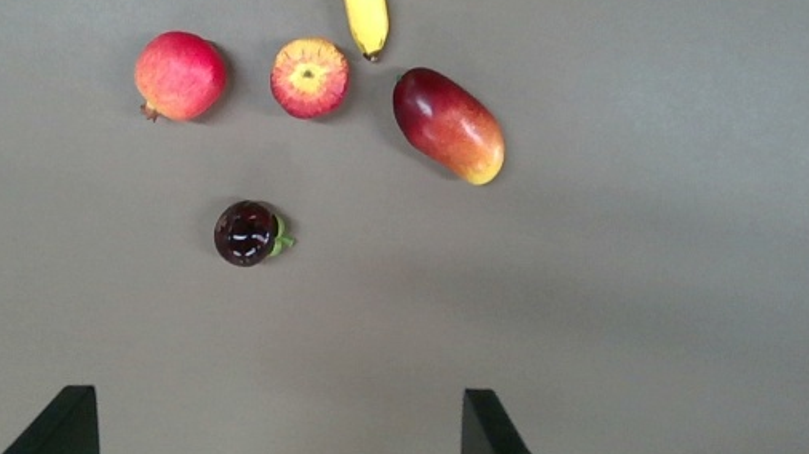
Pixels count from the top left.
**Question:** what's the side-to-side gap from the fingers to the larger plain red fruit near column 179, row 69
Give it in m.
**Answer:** 0.110 m to the left

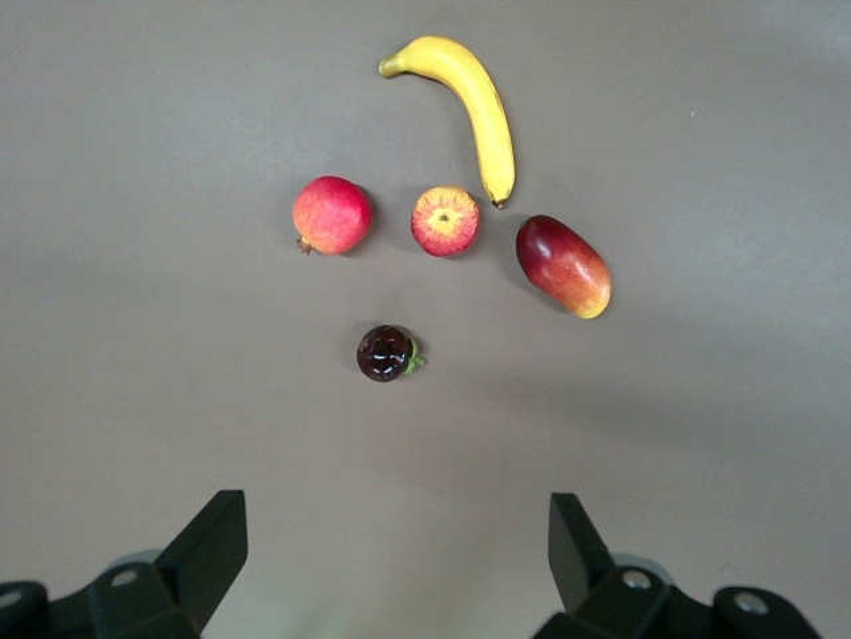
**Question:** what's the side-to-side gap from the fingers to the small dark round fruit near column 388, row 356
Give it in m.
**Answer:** 0.034 m to the left

